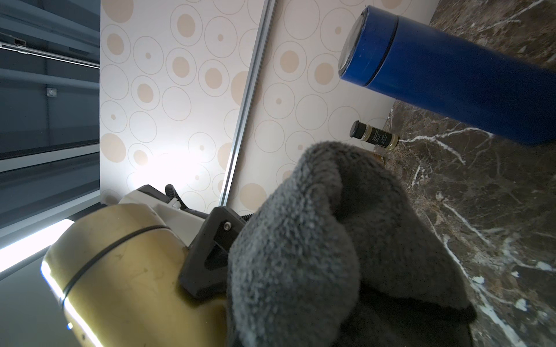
<question>Could you tell me how far apart the spot at (x=154, y=94) and the spot at (x=177, y=11) really are, in cm?</question>
<answer>25.1</answer>
<question>Estimate, in the real 3D scene, the distance from the spot at (x=203, y=79) to the spot at (x=471, y=97). (Unit: cm)</question>
<answer>65.8</answer>
<question>how far apart the spot at (x=299, y=22) and the spot at (x=168, y=61)
(Unit: cm)</question>
<answer>43.3</answer>
<question>What distance separates the spot at (x=471, y=97) from the camera, in cm?</question>
<answer>18.9</answer>
<question>does the camera sit more than 100 centimetres from the spot at (x=154, y=94)
Return a boolean.</question>
<answer>False</answer>
<question>I'd like the distance from the camera to the spot at (x=299, y=22). (Unit: cm)</question>
<answer>56.6</answer>
